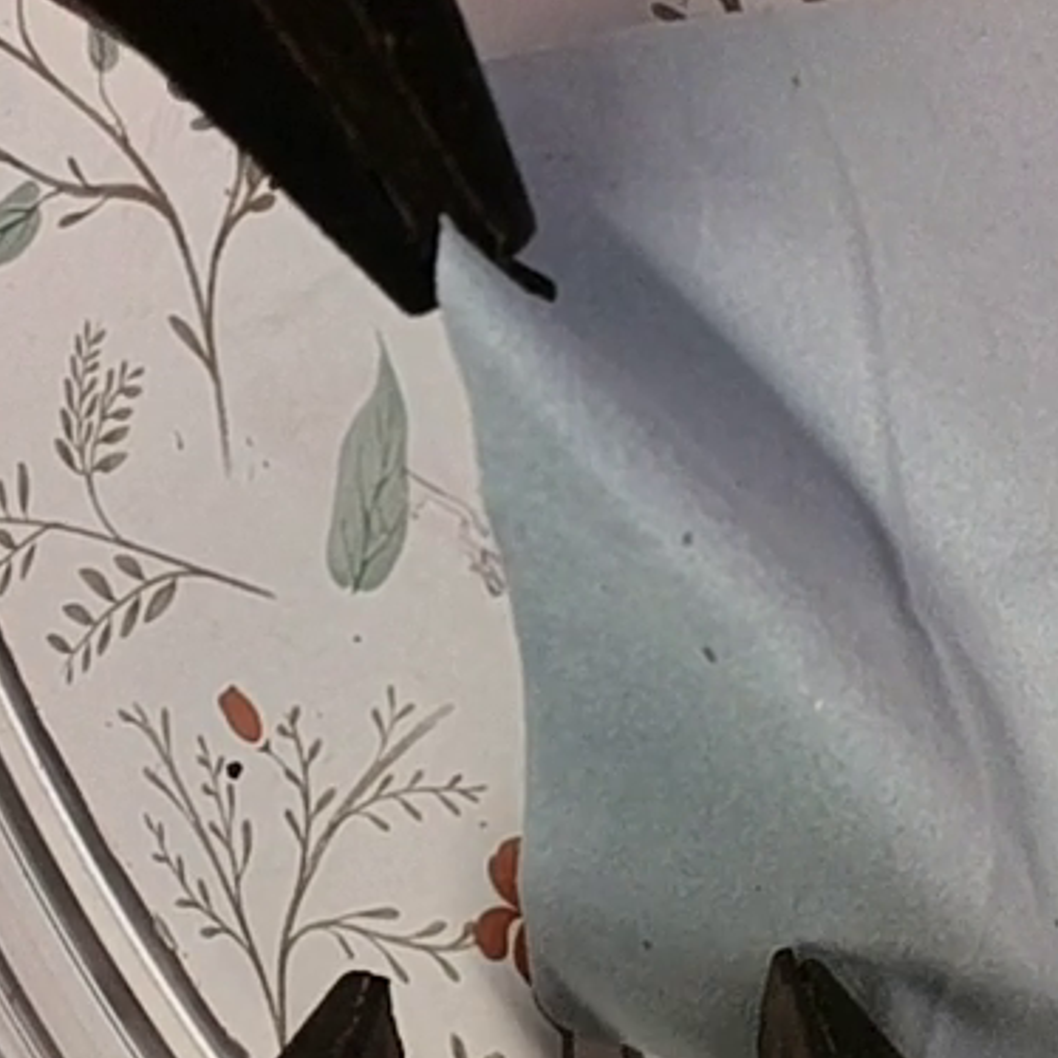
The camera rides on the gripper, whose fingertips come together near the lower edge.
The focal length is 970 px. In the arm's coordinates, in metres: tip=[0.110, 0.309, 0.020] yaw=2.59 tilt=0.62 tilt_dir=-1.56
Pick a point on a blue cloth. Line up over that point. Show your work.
Blue cloth: at (988, 496)
Spot straight below the gripper: (616, 971)
Offset right in the picture ~ 0.042 m
Offset up in the picture ~ 0.054 m
Picture right, in the arm's axes = (cos(yaw), sin(yaw)) = (cos(2.59), sin(2.59)) = (-0.852, 0.524)
Picture up, in the arm's axes = (-sin(yaw), cos(yaw)) = (-0.524, -0.852)
Move = offset right * picture right + offset up * picture up = 0.042 * (-0.852, 0.524) + 0.054 * (-0.524, -0.852) = (-0.064, -0.024) m
New position = tip + move = (0.110, 0.309) + (-0.064, -0.024) = (0.046, 0.285) m
Distance to move = sqrt((-0.064)**2 + (-0.024)**2) = 0.068 m
Already lined up (within 0.02 m)? 0.068 >= 0.02, so no
